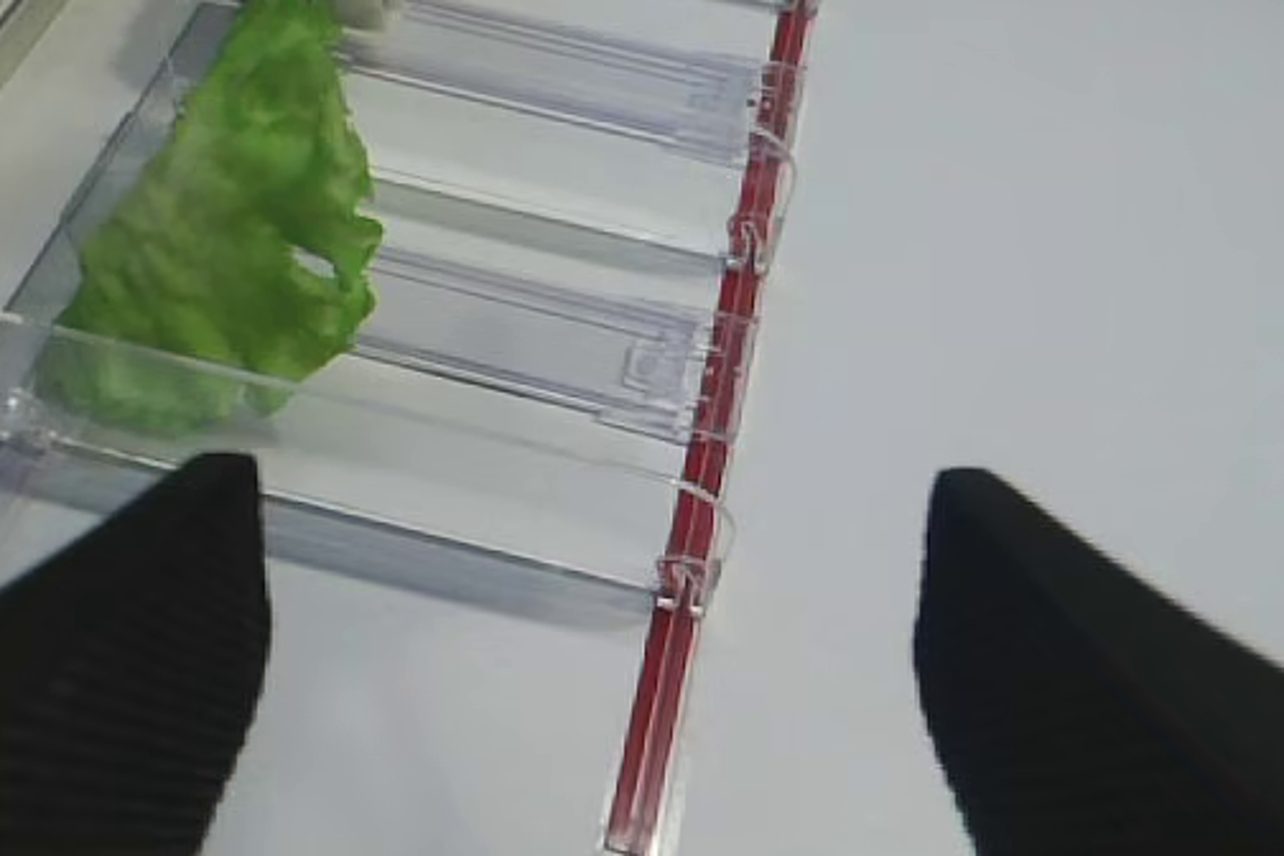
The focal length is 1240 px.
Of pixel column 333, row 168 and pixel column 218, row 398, pixel column 218, row 398 is lower.
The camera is 285 mm above the table.
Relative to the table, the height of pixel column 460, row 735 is 0 mm.
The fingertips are 172 mm off the table.
